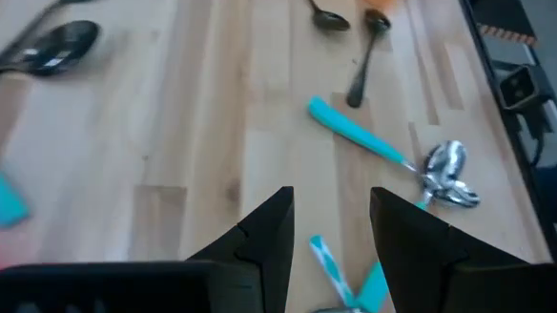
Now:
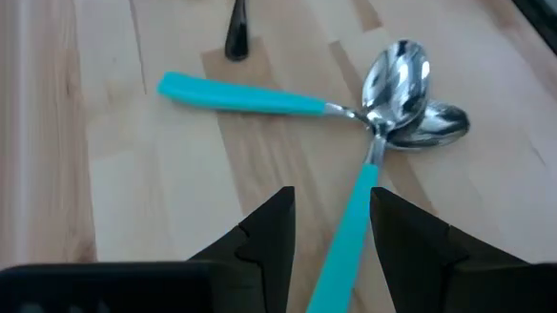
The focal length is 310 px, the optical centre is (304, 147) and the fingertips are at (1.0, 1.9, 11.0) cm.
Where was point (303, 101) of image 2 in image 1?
[390, 150]
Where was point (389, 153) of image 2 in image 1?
[432, 202]
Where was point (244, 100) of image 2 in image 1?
[356, 135]
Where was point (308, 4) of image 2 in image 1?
[401, 92]
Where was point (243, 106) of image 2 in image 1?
[355, 138]
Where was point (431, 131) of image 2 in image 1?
[460, 198]
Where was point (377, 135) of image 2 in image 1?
[426, 188]
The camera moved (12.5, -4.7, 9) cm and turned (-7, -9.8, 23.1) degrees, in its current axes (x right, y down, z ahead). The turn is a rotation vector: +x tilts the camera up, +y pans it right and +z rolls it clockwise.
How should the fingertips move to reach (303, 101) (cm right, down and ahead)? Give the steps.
In image 1: (390, 150)
Lens distortion: small
Corrected for the turn = (390, 150) rotated by (7, 9.8, -23.1) degrees = (437, 64)
Shift in x = 437 - 303 = 134 px
Pixels from centre = 437 - 304 = 133 px
Depth = (focal length * move right - pixels from centre * move ahead) / shift = (310 * 12.5 - 133 * 9) / 134 = (3875 - 1197) / 134 = 2678 / 134 = 20.0 cm
Right of the camera = (x - centre x) * depth / focal length = (303 - 304) * 20.0 / 310 = -0.1 cm
Down from the camera = (y - centre y) * depth / focal length = (101 - 147) * 20.0 / 310 = -3.0 cm
Offset = (right, down, depth) - fingertips = (-0.1, -3.0, 20.0) - (1.0, 1.9, 11.0) = (-1.1, -4.9, 9.0) cm
Would closing now pinch that exact spot? no
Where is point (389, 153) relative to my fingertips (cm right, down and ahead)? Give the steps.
In image 1: (432, 202)
Lens distortion: small
Corrected for the turn = (432, 202) rotated by (7, 9.8, -23.1) degrees = (503, 97)
Shift in x = 503 - 389 = 114 px
Pixels from centre = 503 - 304 = 199 px
Depth = (focal length * move right - pixels from centre * move ahead) / shift = (310 * 12.5 - 199 * 9) / 114 = (3875 - 1791) / 114 = 2084 / 114 = 18.3 cm
Right of the camera = (x - centre x) * depth / focal length = (389 - 304) * 18.3 / 310 = 5.0 cm
Down from the camera = (y - centre y) * depth / focal length = (153 - 147) * 18.3 / 310 = 0.4 cm
Offset = (right, down, depth) - fingertips = (5.0, 0.4, 18.3) - (1.0, 1.9, 11.0) = (4.0, -1.5, 7.3) cm
Would closing now pinch that exact spot? no
